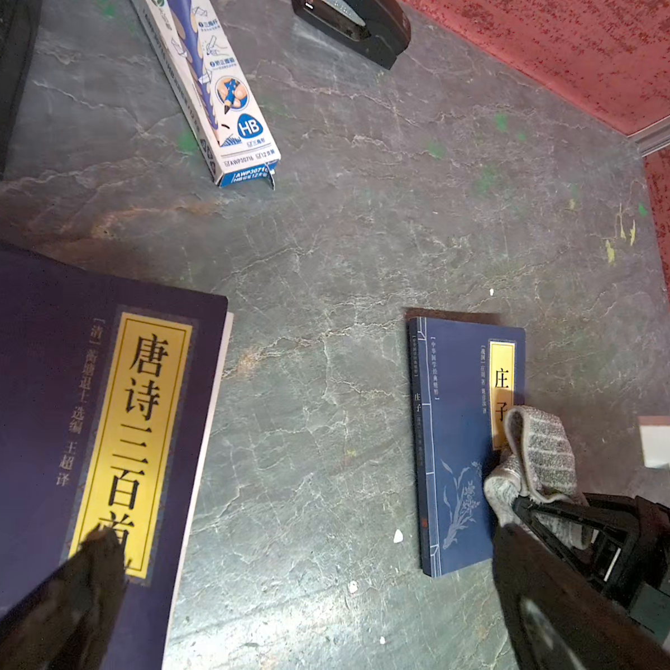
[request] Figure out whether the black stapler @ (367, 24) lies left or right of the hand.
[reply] Right.
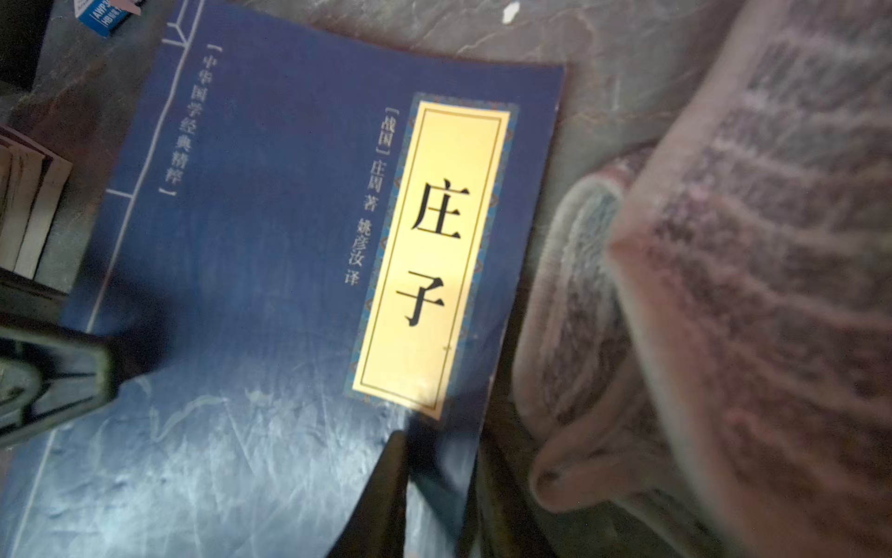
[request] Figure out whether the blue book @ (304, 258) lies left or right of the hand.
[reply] Left.
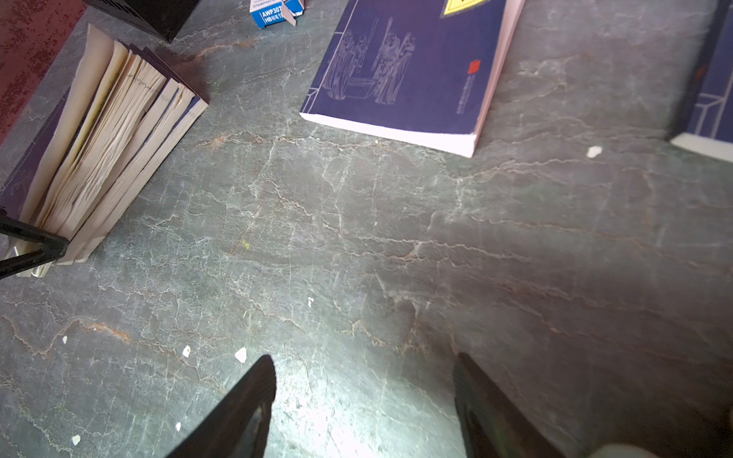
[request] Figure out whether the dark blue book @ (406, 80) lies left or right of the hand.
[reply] Right.
